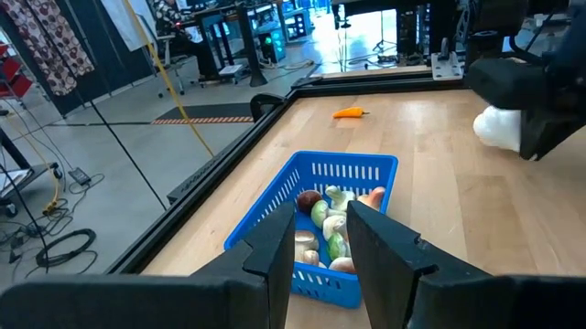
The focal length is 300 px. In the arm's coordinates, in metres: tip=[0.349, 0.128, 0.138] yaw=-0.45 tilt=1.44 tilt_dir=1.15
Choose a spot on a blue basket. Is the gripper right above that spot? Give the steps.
Blue basket: pixel (314, 170)
Spot straight below the gripper: below the image
Offset right in the image ≈ -0.008 m
Offset up in the image ≈ 0.207 m
Image right, in the arm's axes = (cos(yaw), sin(yaw)) = (cos(-0.45), sin(-0.45)) = (0.900, -0.435)
Image up, in the arm's axes = (-sin(yaw), cos(yaw)) = (0.435, 0.900)
Move = offset right × image right + offset up × image up = -0.008 × (0.900, -0.435) + 0.207 × (0.435, 0.900) = (0.083, 0.190) m
Target = tip + move = (0.349, 0.128) + (0.083, 0.190) = (0.432, 0.318) m
Length of the move = √(0.083² + 0.190²) = 0.207 m
Lined up (within 0.02 m)? 0.207 ≥ 0.02, so no
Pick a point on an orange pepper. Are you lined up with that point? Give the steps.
Orange pepper: pixel (352, 112)
Spot straight below the gripper: below the image
Offset right in the image ≈ 0.070 m
Offset up in the image ≈ 0.423 m
Image right, in the arm's axes = (cos(yaw), sin(yaw)) = (cos(-0.45), sin(-0.45)) = (0.900, -0.435)
Image up, in the arm's axes = (-sin(yaw), cos(yaw)) = (0.435, 0.900)
Move = offset right × image right + offset up × image up = 0.070 × (0.900, -0.435) + 0.423 × (0.435, 0.900) = (0.247, 0.350) m
Target = tip + move = (0.349, 0.128) + (0.247, 0.350) = (0.596, 0.478) m
Length of the move = √(0.247² + 0.350²) = 0.428 m
Lined up (within 0.02 m)? 0.428 ≥ 0.02, so no
